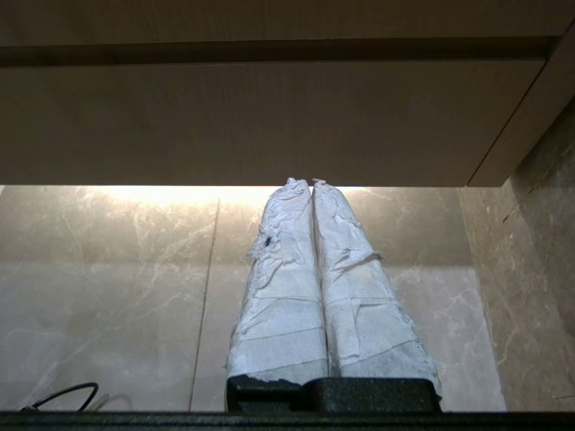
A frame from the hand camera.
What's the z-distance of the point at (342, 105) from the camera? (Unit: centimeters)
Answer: In camera coordinates, the point at (342, 105) has a depth of 51.7 centimeters.
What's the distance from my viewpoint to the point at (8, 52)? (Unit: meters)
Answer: The camera sees the point at (8, 52) at a depth of 0.453 meters.
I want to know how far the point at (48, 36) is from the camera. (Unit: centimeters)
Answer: The depth of the point at (48, 36) is 43.0 centimeters.
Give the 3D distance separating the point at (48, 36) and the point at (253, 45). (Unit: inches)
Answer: The point at (253, 45) lies at a distance from the point at (48, 36) of about 9.2 inches.
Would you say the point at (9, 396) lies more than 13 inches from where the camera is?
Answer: yep
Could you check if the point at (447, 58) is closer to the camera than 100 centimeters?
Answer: yep
